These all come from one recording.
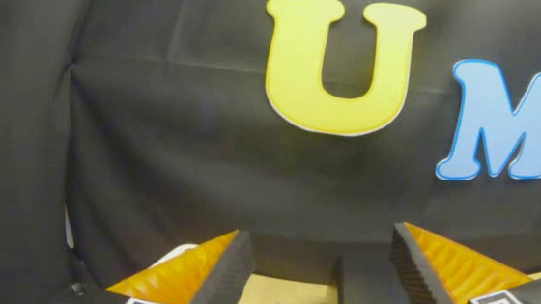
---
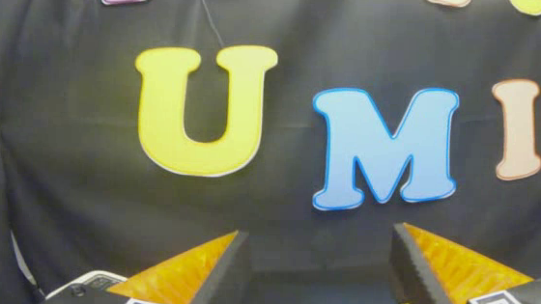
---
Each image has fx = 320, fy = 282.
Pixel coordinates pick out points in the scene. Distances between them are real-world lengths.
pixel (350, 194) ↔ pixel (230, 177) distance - 30 cm
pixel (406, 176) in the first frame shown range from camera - 64 cm
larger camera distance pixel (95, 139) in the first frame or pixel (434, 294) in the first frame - pixel (95, 139) in the first frame
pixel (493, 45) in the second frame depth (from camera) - 68 cm
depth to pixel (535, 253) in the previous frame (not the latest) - 60 cm
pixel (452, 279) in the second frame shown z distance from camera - 9 cm
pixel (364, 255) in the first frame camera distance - 57 cm
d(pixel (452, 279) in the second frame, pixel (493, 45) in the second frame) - 92 cm
